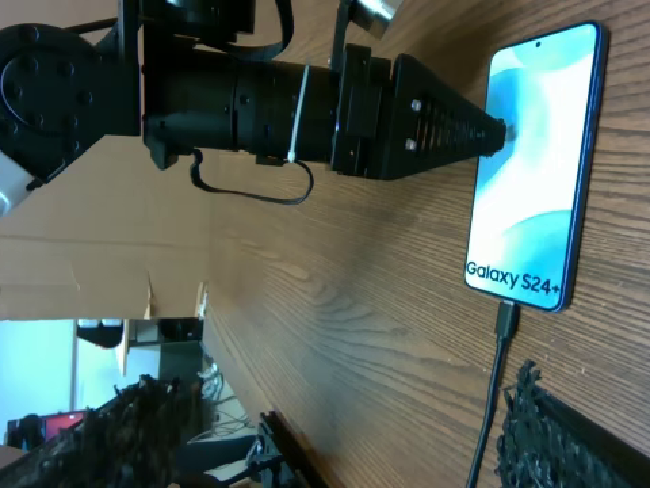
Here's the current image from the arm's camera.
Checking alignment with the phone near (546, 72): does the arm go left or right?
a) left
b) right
b)
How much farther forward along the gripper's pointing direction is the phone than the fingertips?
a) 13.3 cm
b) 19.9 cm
b)
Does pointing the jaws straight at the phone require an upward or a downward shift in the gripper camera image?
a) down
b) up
b)
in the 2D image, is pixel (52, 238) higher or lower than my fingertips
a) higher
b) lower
a)
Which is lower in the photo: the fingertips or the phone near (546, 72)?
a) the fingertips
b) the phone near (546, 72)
a)
